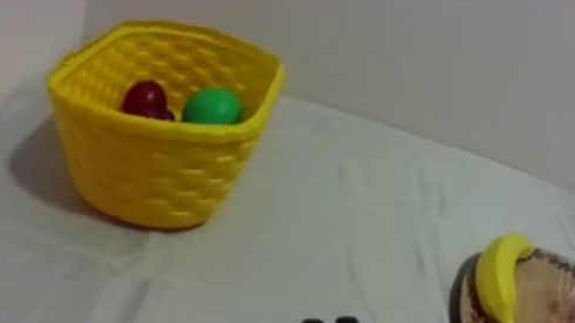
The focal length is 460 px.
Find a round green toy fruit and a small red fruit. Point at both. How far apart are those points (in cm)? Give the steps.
Round green toy fruit: pixel (213, 105), depth ≈ 39.6 cm
Small red fruit: pixel (146, 98), depth ≈ 40.8 cm
Offset across the image ≈ 7.3 cm
Depth offset = 40.8 - 39.6 = 1.2 cm
Total distance = sqrt(offset across the image^2 + depth offset^2) = sqrt(7.3^2 + 1.2^2) = 7.4 cm
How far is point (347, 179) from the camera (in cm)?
50.8
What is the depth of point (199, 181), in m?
0.326
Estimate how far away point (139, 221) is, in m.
0.342
